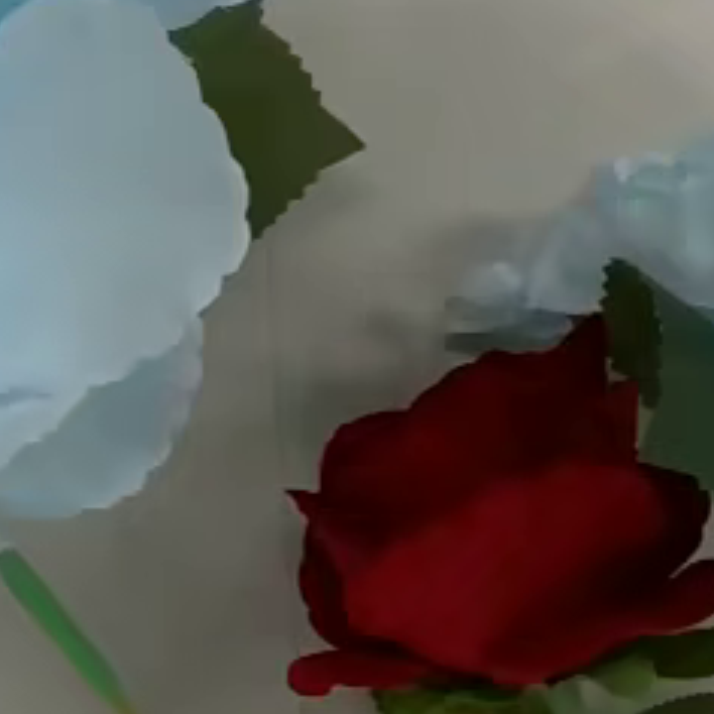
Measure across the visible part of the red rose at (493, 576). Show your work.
Physical size ≈ 6.0 cm
Opposite edges: (424, 391), (534, 685)
Size in pixels = √((534 − 424)² + (685 − 391)²) = 314 px
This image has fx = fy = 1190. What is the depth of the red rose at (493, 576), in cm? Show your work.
Depth = focal length × physical size / size in pixels = 1190 × 6.0 / 314 = 22.7 cm
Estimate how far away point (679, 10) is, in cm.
32.1
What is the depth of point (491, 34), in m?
0.294
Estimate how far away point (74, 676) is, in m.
0.240
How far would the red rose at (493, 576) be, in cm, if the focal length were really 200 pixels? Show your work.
Depth = focal length × physical size / size in pixels = 200 × 6.0 / 314 = 3.8 cm
